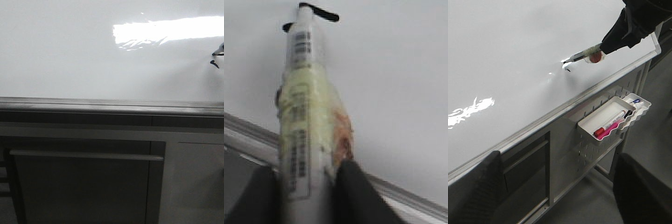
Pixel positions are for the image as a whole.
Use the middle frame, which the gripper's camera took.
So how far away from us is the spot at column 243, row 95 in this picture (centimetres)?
approx. 25.7 cm
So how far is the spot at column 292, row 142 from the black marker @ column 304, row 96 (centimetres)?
approx. 2.0 cm
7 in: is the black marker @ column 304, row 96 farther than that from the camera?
no
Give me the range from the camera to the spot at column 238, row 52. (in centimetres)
approx. 24.0 cm
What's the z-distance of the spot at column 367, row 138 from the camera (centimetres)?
approx. 26.5 cm
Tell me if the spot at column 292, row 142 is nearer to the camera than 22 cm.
yes
